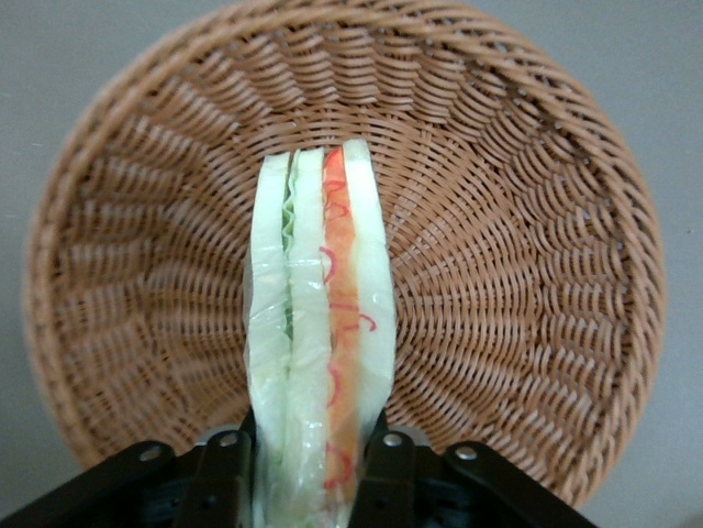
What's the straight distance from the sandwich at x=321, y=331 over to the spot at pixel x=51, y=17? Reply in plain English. The distance is about 228 millimetres.
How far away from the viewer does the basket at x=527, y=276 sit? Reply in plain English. Looks like 233 millimetres.
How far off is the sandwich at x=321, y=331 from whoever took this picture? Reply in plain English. I'd say 138 millimetres.
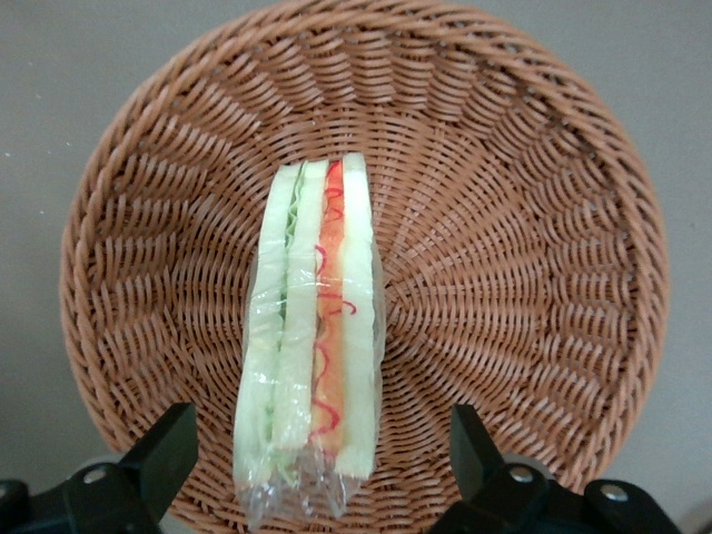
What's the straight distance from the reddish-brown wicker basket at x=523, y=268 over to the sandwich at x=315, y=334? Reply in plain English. The distance is about 142 millimetres.
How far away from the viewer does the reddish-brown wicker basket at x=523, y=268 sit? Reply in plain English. Looks like 245 millimetres.
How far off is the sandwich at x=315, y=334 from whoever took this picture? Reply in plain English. I'd say 158 millimetres.
